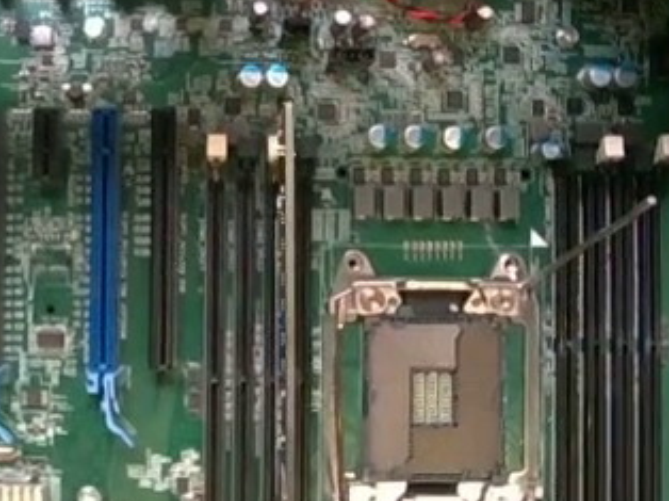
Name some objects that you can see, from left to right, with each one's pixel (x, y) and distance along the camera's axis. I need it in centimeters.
1. black expansion slot: [47, 146], 29.0 cm
2. blue expansion slot: [105, 209], 29.0 cm
3. black memory slot: [165, 167], 29.3 cm

